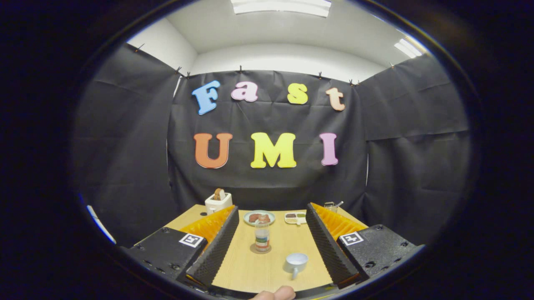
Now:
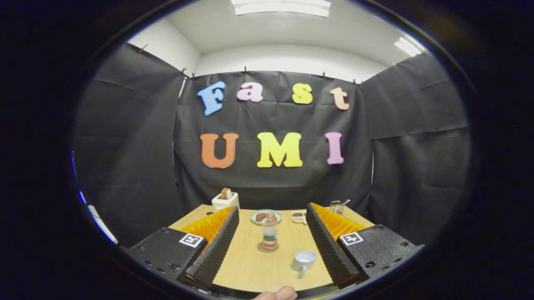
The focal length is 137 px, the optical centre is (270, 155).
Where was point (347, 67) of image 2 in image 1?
[344, 67]
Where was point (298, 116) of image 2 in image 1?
[293, 117]
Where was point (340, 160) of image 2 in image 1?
[334, 161]
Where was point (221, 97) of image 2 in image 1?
[215, 97]
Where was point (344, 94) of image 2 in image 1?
[340, 94]
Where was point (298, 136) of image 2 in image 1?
[293, 136]
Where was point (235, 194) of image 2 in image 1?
[228, 194]
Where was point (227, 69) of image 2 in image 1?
[222, 68]
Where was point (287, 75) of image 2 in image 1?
[283, 74]
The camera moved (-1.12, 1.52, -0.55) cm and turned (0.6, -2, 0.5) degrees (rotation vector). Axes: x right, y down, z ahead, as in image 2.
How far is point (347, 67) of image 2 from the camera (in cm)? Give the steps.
In image 1: (344, 67)
Lens distortion: too large to triangulate
Depth ≈ 118.3 cm
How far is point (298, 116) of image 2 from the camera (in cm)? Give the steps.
In image 1: (293, 117)
Lens distortion: too large to triangulate
Depth ≈ 105.8 cm
